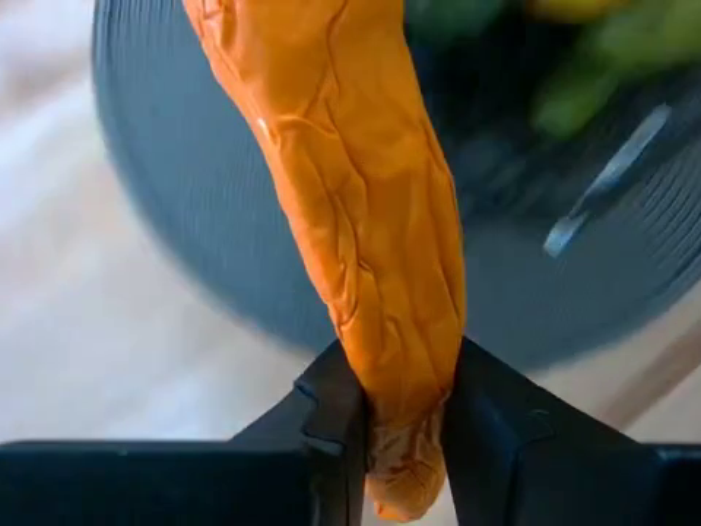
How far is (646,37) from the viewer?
0.530 feet

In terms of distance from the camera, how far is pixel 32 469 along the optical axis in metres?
0.04

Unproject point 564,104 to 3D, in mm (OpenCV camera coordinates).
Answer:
(97, -72, 211)

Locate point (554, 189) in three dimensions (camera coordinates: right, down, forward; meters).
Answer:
(0.103, -0.037, 0.235)

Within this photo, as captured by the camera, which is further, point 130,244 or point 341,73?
point 130,244

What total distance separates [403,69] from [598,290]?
197 mm

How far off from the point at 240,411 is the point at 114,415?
58mm

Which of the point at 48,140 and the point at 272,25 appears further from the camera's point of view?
the point at 48,140

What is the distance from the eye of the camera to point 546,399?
0.07m

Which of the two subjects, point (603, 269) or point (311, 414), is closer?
point (311, 414)

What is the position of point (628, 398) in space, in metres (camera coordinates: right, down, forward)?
(0.134, 0.065, 0.221)

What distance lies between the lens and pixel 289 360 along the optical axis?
225 mm

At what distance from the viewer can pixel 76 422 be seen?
0.726ft

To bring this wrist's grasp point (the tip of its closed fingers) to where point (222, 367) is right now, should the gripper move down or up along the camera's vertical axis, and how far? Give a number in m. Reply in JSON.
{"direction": "down", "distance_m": 0.029}

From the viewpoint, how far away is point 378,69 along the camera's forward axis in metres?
0.07

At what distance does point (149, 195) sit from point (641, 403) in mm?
260

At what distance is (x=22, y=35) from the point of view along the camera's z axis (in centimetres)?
24.9

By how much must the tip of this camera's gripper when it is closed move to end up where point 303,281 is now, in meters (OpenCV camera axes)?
(-0.036, -0.011, 0.120)

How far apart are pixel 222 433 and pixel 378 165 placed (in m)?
0.19

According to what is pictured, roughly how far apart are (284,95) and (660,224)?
9.17 inches

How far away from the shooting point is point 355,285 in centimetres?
7.1

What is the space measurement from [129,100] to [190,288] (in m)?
0.10

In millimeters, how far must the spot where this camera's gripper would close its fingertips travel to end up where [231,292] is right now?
139

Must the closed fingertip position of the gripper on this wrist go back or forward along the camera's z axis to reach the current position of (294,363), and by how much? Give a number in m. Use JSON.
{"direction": "forward", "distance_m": 0.116}

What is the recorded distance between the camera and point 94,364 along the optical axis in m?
0.23
